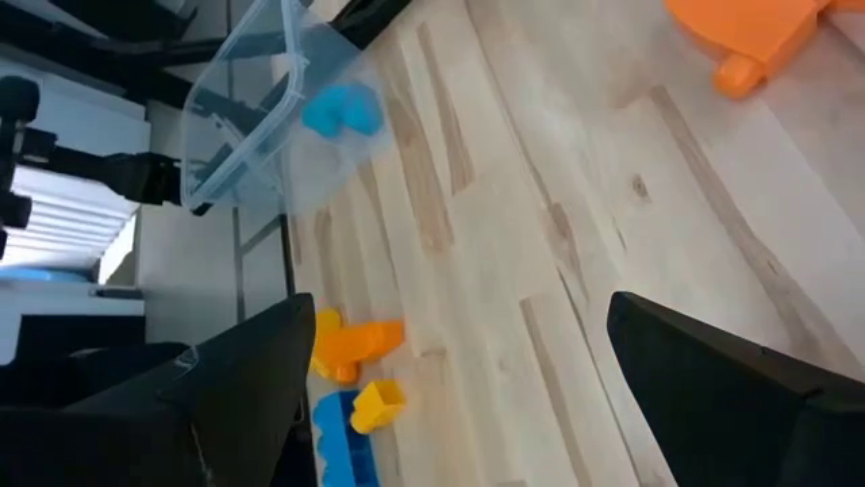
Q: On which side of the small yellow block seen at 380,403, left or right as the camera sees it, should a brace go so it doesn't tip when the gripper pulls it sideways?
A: Right
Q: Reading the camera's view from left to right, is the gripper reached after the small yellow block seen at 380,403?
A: Yes
